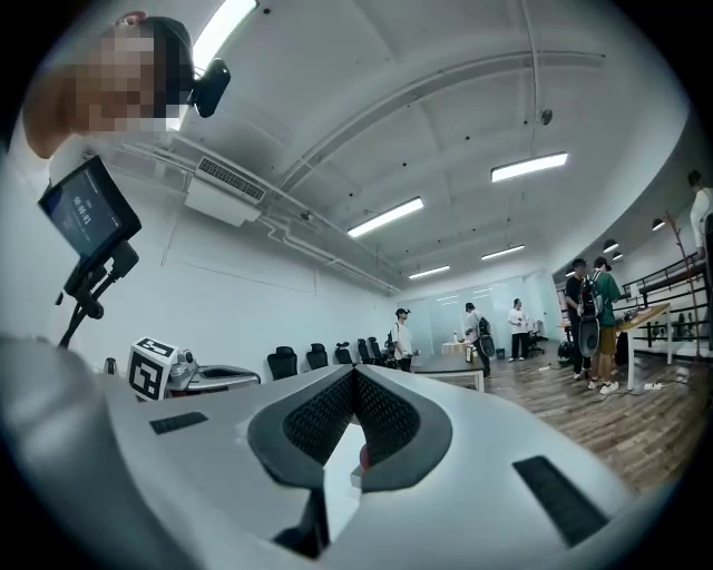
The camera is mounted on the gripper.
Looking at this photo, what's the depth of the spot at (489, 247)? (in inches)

About 182 inches.

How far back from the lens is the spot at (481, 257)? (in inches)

It's 157 inches away.

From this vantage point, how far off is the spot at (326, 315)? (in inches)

Depth: 144 inches.

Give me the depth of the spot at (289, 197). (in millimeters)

About 2065 millimeters.

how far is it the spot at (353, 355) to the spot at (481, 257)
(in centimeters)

About 435 centimeters apart.

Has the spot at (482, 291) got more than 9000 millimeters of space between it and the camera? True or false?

False

